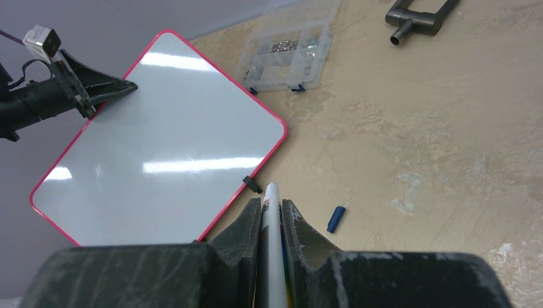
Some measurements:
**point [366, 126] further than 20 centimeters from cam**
Yes

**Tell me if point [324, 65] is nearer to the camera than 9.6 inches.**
No

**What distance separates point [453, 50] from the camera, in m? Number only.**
0.414

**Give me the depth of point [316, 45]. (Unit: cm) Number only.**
54.5

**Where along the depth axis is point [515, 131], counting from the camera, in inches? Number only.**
13.3

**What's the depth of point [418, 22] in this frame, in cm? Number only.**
43.4

